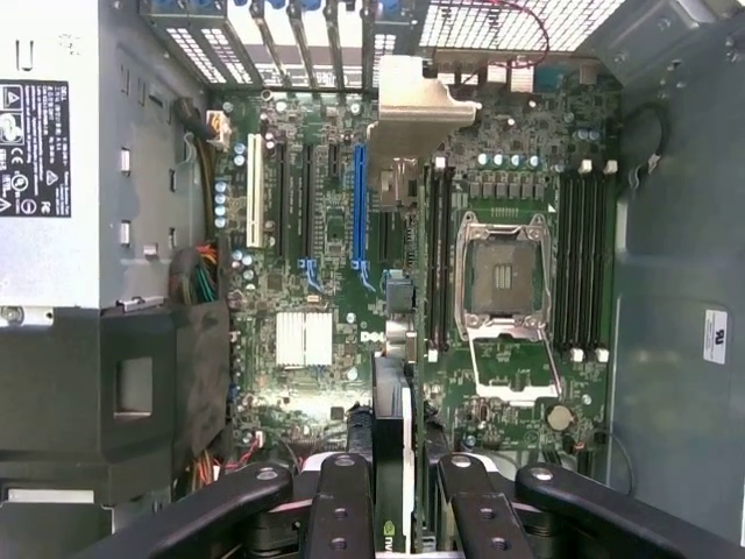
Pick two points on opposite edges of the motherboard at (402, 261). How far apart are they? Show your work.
Actual size ≈ 30.4 cm
Edges: (232, 261), (611, 261)
Apparent size = 611 - 232 = 379 px
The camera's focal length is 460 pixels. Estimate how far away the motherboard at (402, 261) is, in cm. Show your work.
Distance = focal length * actual size / apparent size = 460 * 30.4 / 379 = 36.9 cm
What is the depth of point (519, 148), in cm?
36.4
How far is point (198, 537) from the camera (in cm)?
7.9
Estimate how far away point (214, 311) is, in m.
0.313
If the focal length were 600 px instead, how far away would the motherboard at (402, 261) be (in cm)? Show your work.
Distance = focal length * actual size / apparent size = 600 * 30.4 / 379 = 48.1 cm
